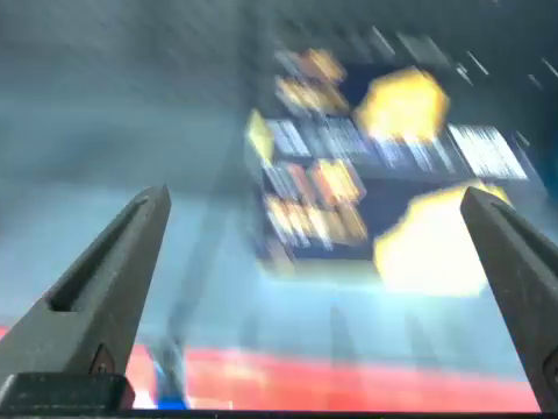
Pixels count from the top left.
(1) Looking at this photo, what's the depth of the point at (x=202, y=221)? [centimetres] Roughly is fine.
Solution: approx. 33 cm
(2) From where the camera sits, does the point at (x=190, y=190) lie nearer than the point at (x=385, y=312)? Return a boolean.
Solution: false
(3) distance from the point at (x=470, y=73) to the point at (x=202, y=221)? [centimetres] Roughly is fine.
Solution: approx. 32 cm
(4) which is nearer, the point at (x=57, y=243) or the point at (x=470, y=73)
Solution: the point at (x=57, y=243)
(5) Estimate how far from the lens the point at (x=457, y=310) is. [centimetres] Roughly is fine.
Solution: approx. 27 cm
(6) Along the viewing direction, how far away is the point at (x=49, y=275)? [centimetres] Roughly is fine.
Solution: approx. 28 cm
